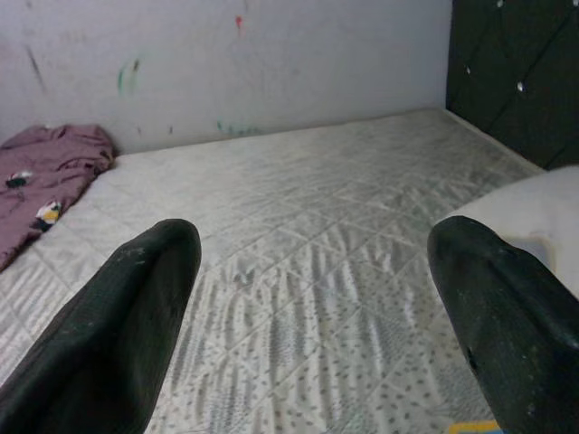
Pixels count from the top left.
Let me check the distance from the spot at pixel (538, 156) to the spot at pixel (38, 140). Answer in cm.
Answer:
154.5
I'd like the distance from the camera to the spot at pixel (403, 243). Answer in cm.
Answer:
69.9
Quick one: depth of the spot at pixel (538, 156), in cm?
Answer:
85.0
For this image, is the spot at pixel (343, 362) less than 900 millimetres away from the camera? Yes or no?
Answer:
Yes.
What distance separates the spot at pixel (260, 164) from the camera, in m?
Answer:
1.109
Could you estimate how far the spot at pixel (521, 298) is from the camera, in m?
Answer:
0.065
